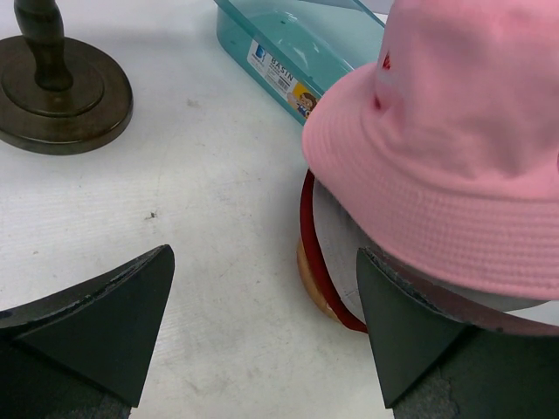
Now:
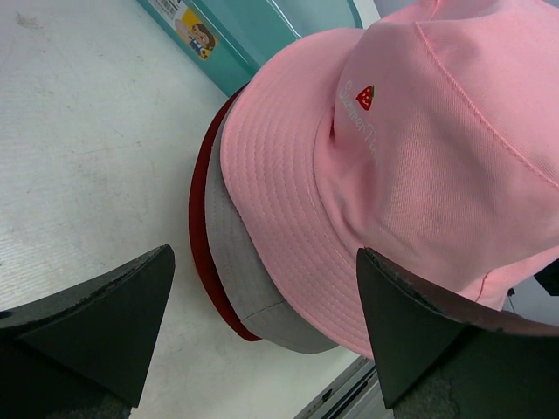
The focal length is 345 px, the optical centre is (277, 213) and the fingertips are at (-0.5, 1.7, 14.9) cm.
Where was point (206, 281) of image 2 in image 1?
[313, 268]
